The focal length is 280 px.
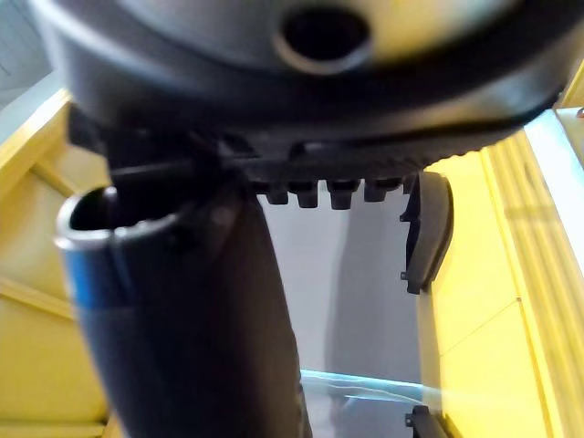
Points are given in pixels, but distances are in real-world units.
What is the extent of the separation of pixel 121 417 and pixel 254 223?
54mm

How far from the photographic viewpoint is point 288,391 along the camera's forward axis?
0.082m

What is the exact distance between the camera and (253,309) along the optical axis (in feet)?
0.222

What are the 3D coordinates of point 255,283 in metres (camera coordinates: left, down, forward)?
(0.011, 0.015, 0.068)

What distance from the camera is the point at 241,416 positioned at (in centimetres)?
6.8

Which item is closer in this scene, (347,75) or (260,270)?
(347,75)

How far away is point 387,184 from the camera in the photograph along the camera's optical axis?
9.7cm

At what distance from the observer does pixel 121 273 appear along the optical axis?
52 mm

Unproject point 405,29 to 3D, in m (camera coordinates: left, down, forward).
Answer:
(-0.017, -0.031, 0.044)

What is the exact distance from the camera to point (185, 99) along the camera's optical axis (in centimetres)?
4.8

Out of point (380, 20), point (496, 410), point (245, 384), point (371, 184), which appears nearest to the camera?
point (380, 20)

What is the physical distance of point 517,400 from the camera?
0.547 ft

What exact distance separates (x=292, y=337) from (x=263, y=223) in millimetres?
41

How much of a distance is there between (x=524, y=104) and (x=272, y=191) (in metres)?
0.067

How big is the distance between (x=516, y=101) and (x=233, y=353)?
0.252 ft

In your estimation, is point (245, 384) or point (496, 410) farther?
point (496, 410)

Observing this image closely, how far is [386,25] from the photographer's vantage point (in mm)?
44

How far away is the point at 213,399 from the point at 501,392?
8.28 inches

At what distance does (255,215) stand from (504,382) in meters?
0.216

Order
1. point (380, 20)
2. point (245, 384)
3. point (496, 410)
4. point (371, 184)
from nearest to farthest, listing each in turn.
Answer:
point (380, 20) → point (245, 384) → point (371, 184) → point (496, 410)

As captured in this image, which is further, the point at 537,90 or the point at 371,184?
the point at 371,184

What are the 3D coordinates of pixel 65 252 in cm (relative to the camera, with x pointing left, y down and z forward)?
(4.5, 0.6, 5.3)

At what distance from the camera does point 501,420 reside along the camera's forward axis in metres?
0.180
